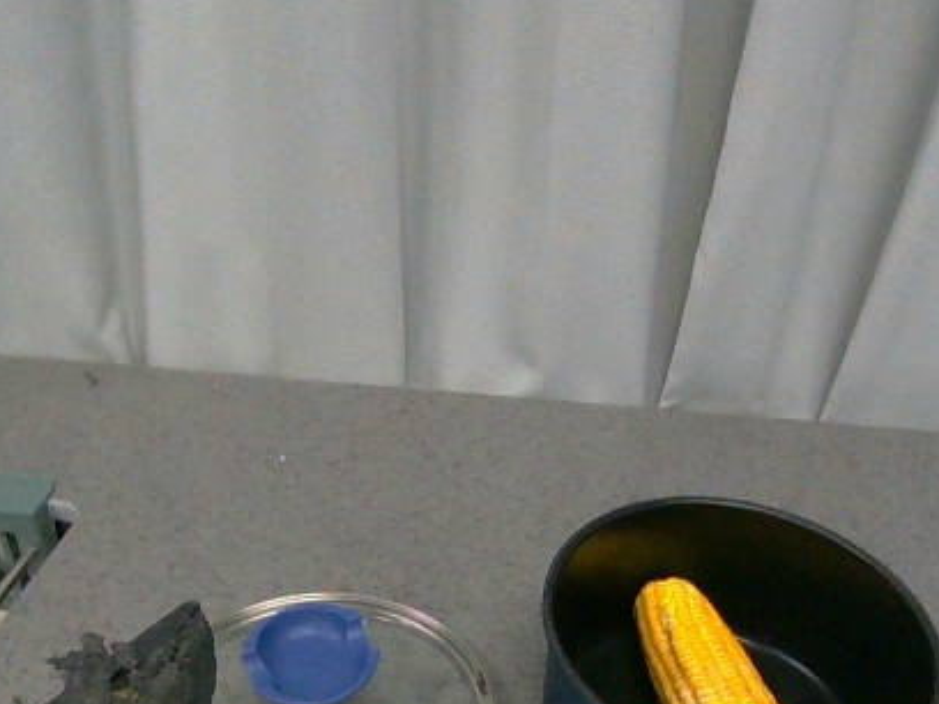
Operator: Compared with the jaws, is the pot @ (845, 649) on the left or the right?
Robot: right
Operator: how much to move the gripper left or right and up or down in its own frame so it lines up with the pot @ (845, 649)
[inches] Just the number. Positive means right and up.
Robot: [6.2, -9.2]
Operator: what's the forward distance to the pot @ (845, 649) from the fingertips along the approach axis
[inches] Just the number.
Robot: 10.5
